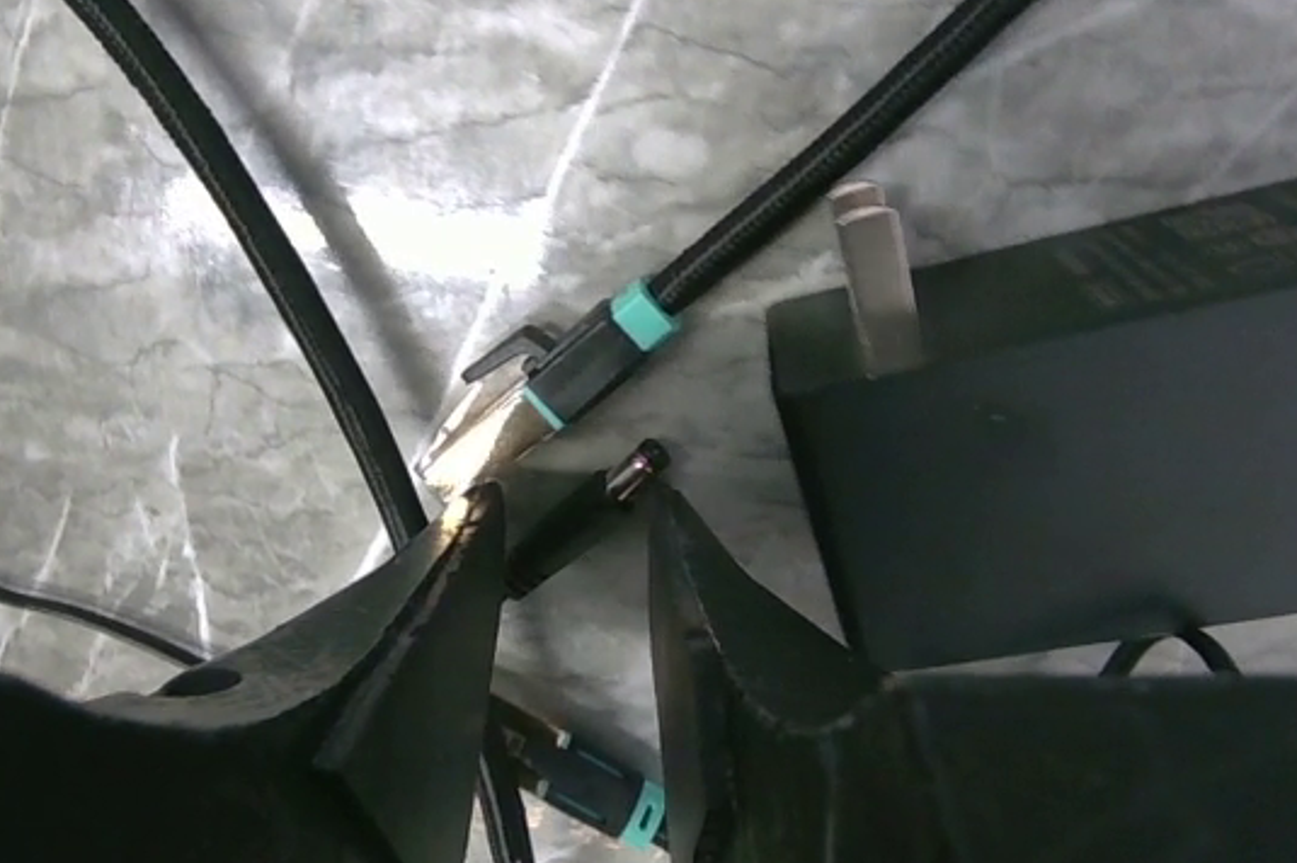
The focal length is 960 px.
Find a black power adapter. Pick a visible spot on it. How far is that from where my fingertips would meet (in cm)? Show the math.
Where the fingertips would meet: at (570, 512), depth ~ 14.9 cm
Black power adapter: at (1106, 449), depth ~ 10.5 cm
Forward = object depth - fingertip depth = 10.5 - 14.9 = -4.4 cm
Right of the fingertips ~ 6.1 cm
Down from the fingertips ~ -1.2 cm
Straight-line distance = sqrt(forward**2 + right**2 + down**2) = sqrt((-4.4)**2 + 6.1**2 + (-1.2)**2) = 7.6 cm
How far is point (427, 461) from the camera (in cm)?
14.1
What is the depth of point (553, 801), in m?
0.162
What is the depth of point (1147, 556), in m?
0.110
